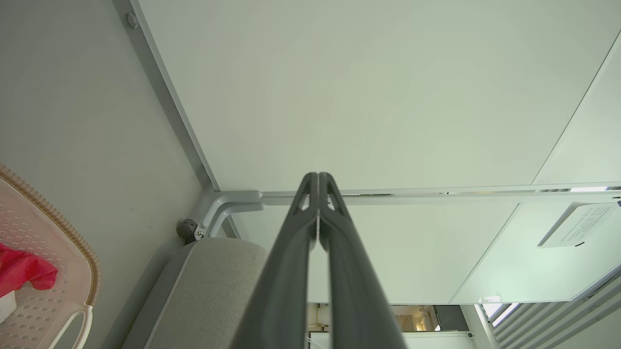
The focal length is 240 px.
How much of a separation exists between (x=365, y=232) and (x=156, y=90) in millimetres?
847

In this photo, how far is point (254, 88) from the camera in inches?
24.06

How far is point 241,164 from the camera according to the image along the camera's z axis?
0.782m

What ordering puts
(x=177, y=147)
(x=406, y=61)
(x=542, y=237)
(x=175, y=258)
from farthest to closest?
(x=542, y=237) > (x=177, y=147) > (x=175, y=258) > (x=406, y=61)

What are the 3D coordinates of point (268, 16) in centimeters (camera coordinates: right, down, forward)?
(-8.9, -32.7, 50.3)

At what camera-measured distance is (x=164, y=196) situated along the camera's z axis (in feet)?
2.224

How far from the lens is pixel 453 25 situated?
49.0 cm

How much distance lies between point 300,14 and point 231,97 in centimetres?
26.8

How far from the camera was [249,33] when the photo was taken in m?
0.525

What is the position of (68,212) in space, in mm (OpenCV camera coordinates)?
(-440, 79, 415)

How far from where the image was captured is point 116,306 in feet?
1.655

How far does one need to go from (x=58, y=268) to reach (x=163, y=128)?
45.2cm

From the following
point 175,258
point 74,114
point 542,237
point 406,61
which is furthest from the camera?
point 542,237

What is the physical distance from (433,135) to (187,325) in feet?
2.490

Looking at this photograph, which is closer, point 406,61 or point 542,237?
point 406,61

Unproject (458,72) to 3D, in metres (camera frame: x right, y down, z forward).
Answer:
(0.350, -0.226, 0.552)

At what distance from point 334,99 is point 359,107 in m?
0.071

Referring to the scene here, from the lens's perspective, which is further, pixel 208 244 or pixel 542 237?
pixel 542 237

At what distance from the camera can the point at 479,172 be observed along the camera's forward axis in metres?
0.739

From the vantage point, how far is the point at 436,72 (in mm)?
558

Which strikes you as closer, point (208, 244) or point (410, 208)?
point (208, 244)

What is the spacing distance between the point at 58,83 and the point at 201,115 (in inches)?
11.89

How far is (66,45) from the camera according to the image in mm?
415
